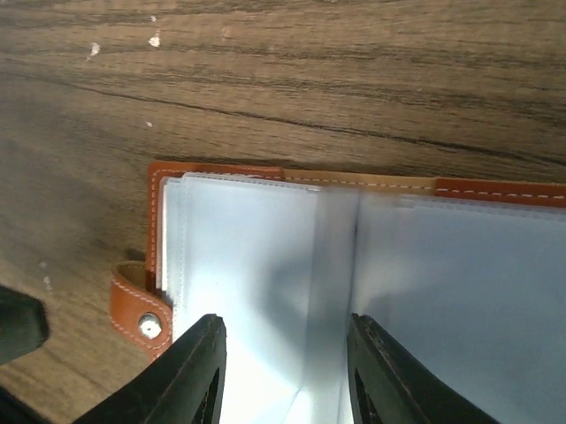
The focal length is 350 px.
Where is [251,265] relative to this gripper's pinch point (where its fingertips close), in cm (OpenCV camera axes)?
(-1.1, -1.8, 1.1)

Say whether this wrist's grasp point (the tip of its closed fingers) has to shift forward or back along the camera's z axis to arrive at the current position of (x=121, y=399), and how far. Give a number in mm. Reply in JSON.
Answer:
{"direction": "back", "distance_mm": 40}

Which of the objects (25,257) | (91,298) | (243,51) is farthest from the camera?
(25,257)

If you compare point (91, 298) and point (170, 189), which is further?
point (91, 298)

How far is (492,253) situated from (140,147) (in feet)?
0.41

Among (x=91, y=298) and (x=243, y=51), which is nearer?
(x=243, y=51)

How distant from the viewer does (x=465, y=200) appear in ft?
0.28

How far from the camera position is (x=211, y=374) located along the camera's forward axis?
0.249ft

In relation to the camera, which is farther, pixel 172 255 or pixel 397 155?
pixel 172 255

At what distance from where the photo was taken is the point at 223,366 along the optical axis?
0.289 ft

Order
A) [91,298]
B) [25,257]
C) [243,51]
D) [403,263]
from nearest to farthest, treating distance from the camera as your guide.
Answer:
1. [403,263]
2. [243,51]
3. [91,298]
4. [25,257]

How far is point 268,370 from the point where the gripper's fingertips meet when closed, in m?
0.02

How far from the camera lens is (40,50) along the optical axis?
0.16 metres

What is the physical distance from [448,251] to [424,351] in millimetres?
27

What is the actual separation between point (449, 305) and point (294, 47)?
85mm

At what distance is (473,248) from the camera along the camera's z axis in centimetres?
8.1

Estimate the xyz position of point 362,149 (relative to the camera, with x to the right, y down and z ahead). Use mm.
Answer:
(23, -18, 100)

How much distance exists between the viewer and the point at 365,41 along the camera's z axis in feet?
0.32

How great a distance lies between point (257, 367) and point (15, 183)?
0.16 m

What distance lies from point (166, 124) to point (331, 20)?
69mm

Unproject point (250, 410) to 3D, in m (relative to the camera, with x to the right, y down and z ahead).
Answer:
(-0.010, 0.065, 0.113)

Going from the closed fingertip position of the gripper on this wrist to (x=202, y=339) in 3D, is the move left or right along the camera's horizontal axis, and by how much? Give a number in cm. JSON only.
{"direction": "left", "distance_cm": 1.9}

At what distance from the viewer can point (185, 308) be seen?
0.12 m

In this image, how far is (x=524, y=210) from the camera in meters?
0.08

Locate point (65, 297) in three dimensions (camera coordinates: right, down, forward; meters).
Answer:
(-0.108, 0.043, 0.171)

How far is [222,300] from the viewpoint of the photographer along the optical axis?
0.11m

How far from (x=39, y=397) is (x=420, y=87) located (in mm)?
243
